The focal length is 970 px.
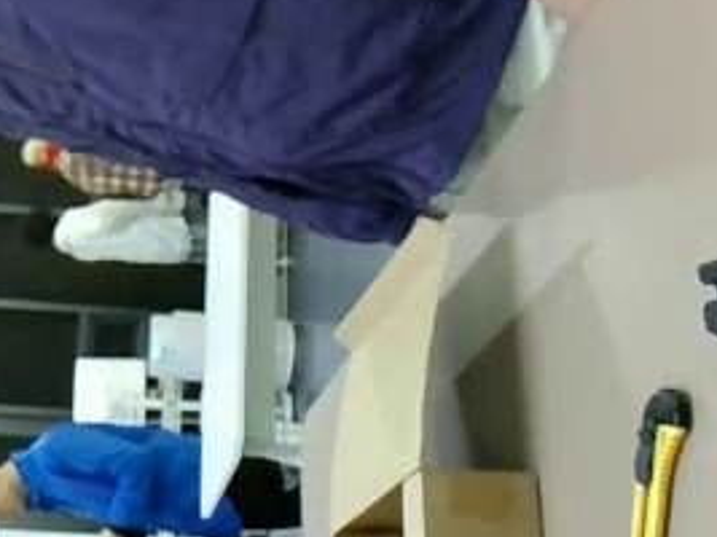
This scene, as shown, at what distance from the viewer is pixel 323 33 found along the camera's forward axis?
785 millimetres

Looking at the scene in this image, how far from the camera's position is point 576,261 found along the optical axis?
0.635m

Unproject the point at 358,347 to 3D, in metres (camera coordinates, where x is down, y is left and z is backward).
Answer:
(0.070, 0.000, -0.875)

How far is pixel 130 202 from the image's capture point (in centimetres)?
567.0

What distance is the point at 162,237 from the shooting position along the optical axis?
5.660 m

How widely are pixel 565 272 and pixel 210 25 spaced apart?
1.139 feet

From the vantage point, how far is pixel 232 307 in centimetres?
221.5

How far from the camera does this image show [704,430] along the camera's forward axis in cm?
47.4

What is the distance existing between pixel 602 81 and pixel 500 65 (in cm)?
22.0

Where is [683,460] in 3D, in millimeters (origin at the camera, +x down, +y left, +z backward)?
(98, -172, -490)

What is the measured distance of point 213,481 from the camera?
2.230 metres

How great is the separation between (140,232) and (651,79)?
528.0 cm

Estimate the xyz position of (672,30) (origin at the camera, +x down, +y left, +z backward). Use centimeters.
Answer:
(-14.2, -17.9, -54.0)

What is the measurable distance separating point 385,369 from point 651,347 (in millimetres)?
286

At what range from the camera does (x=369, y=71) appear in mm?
805

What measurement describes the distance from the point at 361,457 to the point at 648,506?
0.328 metres

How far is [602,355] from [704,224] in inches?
4.96

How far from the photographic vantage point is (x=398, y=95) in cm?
82.8
